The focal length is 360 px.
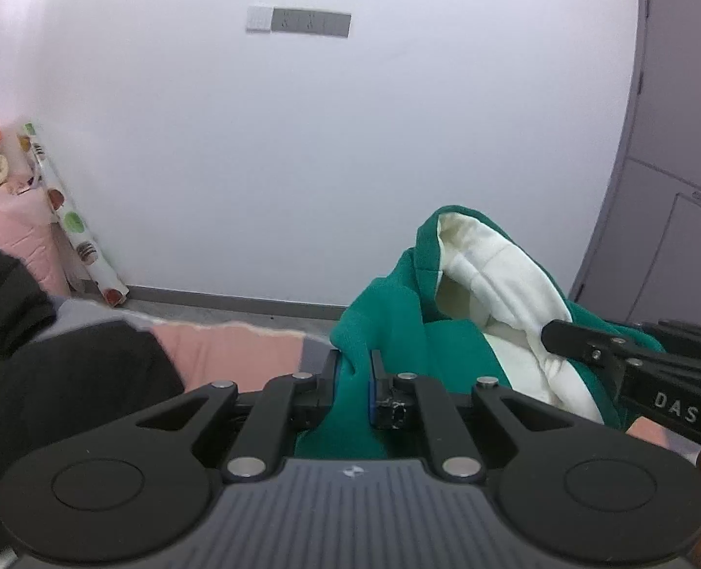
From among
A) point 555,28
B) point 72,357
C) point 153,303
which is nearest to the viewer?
point 72,357

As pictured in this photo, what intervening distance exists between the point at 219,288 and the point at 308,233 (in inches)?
16.35

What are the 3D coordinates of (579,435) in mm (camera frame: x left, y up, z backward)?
(-48, -32, -62)

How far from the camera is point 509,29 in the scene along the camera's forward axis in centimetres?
91.9

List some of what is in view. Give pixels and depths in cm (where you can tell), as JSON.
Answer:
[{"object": "pink bedding", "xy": [229, 353], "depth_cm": 46.2}, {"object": "green hoodie", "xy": [390, 338]}, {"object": "switch plate", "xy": [299, 20], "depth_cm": 90.0}, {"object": "spotted roll", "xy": [73, 231], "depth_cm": 113.8}]

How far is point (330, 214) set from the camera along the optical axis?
1228mm

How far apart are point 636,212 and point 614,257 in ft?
0.71

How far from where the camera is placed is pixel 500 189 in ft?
3.96

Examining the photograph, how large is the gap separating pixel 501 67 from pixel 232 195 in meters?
1.01

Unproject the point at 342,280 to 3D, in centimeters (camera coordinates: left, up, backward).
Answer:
(3.0, 1.6, -135.8)

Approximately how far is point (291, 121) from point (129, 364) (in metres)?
0.95

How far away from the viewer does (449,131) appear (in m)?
1.10

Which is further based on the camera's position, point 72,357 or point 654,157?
point 654,157

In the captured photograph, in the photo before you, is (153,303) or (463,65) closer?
(463,65)

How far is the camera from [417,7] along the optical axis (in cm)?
88.9

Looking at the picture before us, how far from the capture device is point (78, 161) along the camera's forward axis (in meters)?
1.05

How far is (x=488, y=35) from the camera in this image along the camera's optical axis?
933 millimetres

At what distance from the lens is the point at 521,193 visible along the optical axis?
3.983ft
